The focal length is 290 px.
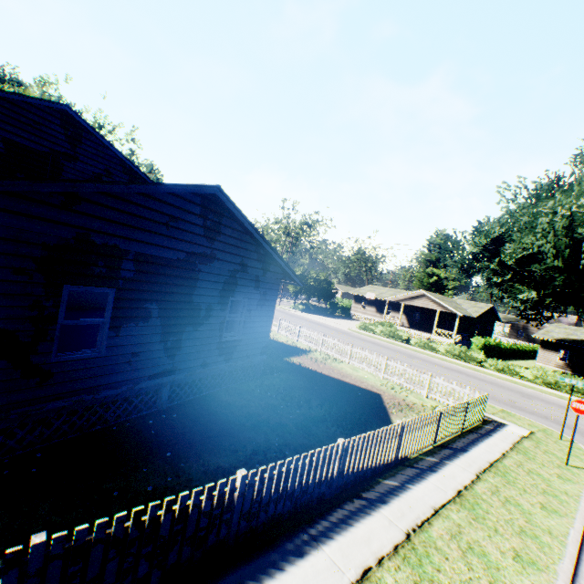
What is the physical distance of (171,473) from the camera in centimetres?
616

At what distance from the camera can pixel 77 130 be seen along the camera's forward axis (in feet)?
45.4

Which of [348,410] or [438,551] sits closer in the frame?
[438,551]

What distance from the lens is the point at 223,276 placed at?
9773 millimetres

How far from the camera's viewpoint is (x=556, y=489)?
27.3ft

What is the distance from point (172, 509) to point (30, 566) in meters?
1.44

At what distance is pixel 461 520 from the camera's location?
6.30m

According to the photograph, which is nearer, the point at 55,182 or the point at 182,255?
the point at 55,182

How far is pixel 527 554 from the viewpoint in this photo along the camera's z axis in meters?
5.73

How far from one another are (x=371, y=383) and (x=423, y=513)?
9.15 metres

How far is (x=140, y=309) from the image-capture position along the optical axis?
7.43m

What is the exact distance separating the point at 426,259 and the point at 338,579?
59.5 metres

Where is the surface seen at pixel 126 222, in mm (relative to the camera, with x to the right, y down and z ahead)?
(-3815, -1608, 6727)

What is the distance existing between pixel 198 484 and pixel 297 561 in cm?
245

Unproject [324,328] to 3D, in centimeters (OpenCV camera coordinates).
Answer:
(365, 406, 3291)

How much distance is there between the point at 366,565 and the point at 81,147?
18655 mm

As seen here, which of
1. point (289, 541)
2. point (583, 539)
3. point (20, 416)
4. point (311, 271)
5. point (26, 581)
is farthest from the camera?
point (311, 271)

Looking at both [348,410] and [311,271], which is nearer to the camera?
[348,410]

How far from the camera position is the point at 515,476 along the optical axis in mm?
8578

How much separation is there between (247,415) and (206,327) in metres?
3.12

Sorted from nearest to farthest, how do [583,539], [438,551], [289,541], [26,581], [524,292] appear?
[26,581] → [289,541] → [438,551] → [583,539] → [524,292]

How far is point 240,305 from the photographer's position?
13.7 metres

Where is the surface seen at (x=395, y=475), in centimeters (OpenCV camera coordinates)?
(265, 470, 747)
